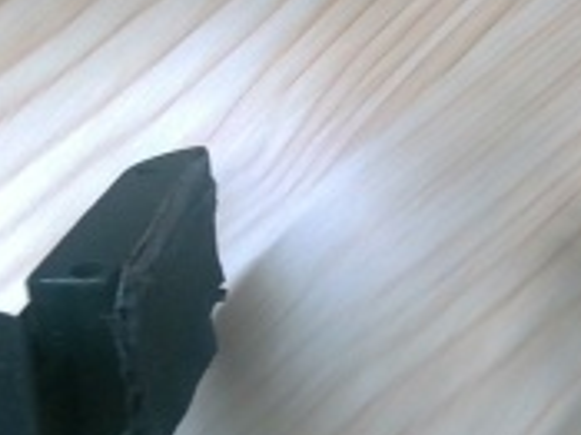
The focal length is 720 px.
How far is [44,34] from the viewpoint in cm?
14.0

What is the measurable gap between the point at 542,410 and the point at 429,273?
26 mm

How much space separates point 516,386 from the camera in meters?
0.099

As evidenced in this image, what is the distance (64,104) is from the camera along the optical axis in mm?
132

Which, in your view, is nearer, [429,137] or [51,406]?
[51,406]

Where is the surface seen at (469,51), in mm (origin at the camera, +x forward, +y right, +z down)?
(124, 32, -29)

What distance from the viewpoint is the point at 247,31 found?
13.3cm

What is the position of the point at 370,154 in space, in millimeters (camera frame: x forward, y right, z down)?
(118, 13, -10)

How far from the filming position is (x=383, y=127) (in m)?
0.120

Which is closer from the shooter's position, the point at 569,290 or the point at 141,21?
the point at 569,290

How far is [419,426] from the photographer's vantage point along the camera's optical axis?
0.327 ft

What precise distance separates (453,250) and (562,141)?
27 millimetres

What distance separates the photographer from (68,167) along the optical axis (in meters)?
0.127

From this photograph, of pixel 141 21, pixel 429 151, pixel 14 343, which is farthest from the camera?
pixel 141 21

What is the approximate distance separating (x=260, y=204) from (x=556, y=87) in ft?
0.175

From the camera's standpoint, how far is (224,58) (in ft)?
0.430

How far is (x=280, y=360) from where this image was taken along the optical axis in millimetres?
107

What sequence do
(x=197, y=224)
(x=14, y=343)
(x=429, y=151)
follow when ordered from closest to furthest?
(x=14, y=343), (x=197, y=224), (x=429, y=151)

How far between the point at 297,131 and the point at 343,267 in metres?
0.026

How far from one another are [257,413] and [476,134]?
0.056m

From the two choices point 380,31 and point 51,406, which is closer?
point 51,406

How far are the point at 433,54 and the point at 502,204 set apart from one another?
0.031 m

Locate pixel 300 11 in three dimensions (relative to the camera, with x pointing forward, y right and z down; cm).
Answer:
(13.3, 0.2, -3.8)
